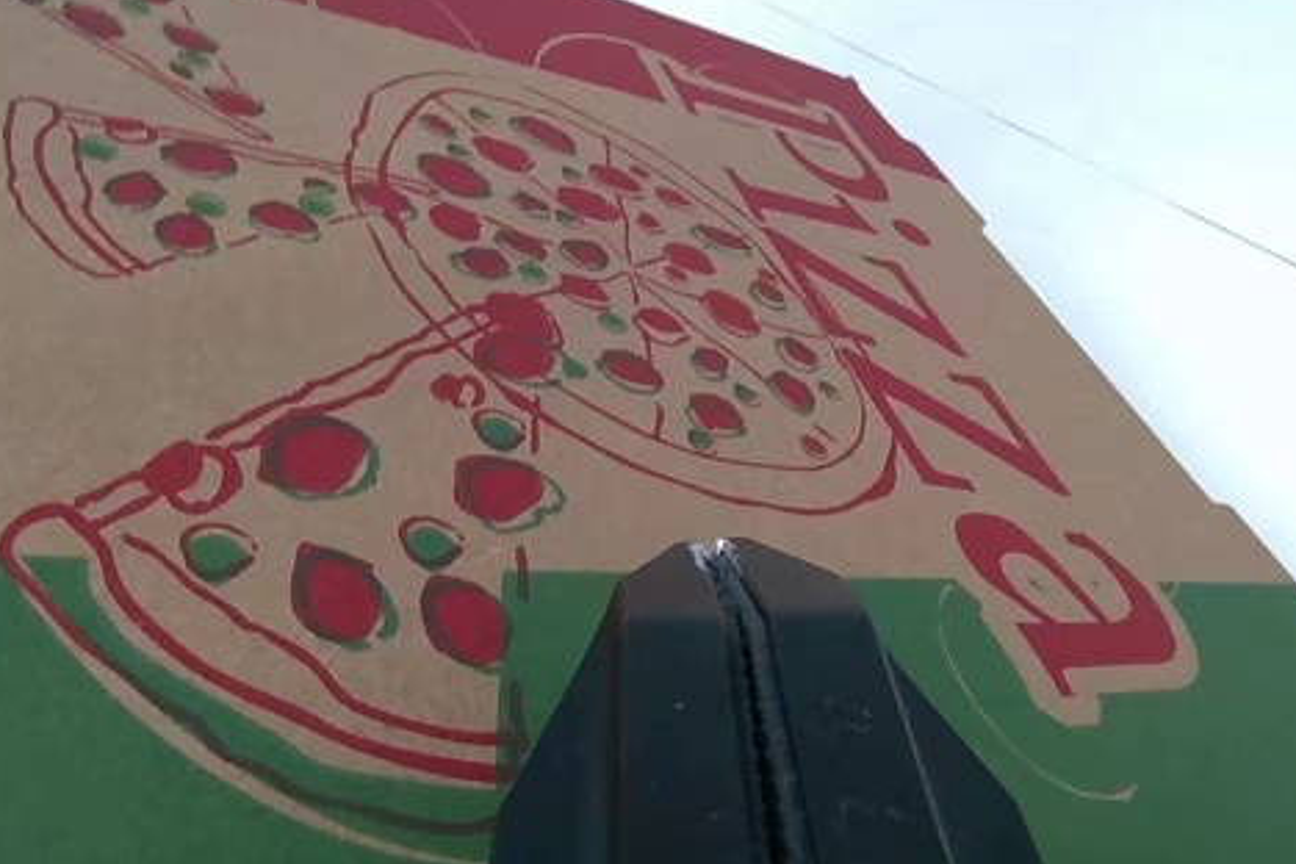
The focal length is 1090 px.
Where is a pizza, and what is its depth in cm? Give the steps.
Pixel: (643, 317)
Endpoints: (354, 150), (887, 444)
Span in the image = √((887 − 354)² + (444 − 150)²) = 609 px
Physical span ≈ 8.8 cm
Depth = focal length × physical span ÷ span in the image = 1090 × 8.8 ÷ 609 = 15.8 cm
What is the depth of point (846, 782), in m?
0.064
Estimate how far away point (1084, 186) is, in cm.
31.7
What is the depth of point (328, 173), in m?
0.150
